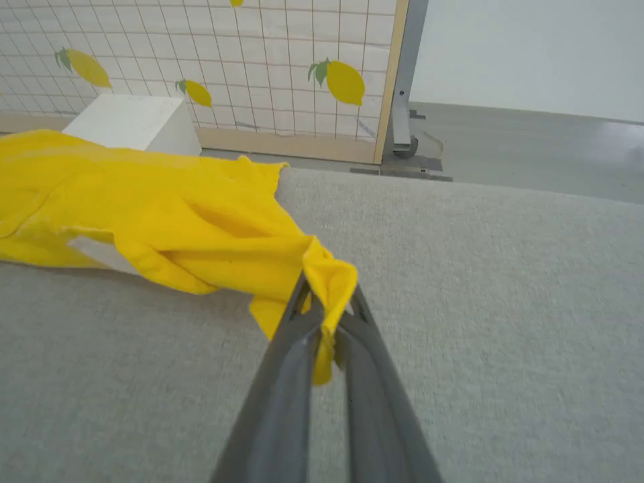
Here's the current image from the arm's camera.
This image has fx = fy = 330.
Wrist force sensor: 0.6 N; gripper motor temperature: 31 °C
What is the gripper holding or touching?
A piece of yellow fabric
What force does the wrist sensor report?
0.6 N
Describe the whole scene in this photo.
A dark two-fingered gripper reaches over a grey surface and pinches part of a crumpled yellow cloth. Behind the cloth is a white box-like object, and beyond it stands a white grid-patterned panel decorated with lemons. A plain pale panel and a grey floor are visible at the upper right.
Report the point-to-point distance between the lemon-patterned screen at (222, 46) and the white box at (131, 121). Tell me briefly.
About 25.9 cm.
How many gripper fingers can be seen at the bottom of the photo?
Two
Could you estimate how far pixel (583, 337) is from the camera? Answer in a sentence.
I'd say 19.1 cm.
